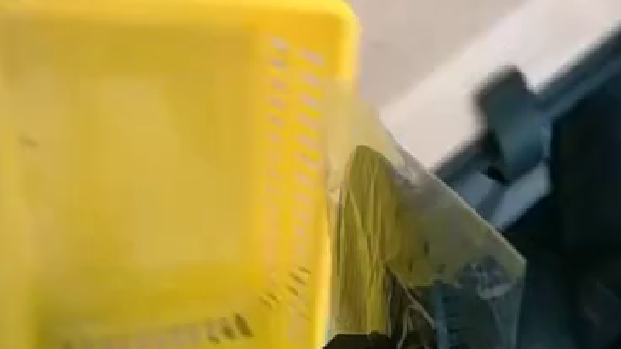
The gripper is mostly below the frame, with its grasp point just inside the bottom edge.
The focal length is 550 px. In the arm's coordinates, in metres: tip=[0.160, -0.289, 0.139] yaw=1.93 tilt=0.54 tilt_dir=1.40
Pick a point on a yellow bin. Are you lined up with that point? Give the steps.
Yellow bin: at (99, 191)
Spot straight below the gripper: (209, 103)
Offset right in the picture ≈ -0.048 m
Offset up in the picture ≈ -0.028 m
Picture right, in the arm's axes = (cos(yaw), sin(yaw)) = (cos(1.93), sin(1.93)) = (-0.352, 0.936)
Picture up, in the arm's axes = (-sin(yaw), cos(yaw)) = (-0.936, -0.352)
Move = offset right × picture right + offset up × picture up = -0.048 × (-0.352, 0.936) + (-0.028) × (-0.936, -0.352) = (0.043, -0.035) m
Goal = tip + move = (0.160, -0.289) + (0.043, -0.035) = (0.203, -0.324) m
Distance to move = √(0.043² + (-0.035)²) = 0.055 m
Lined up (within 0.02 m)? 0.055 ≥ 0.02, so no
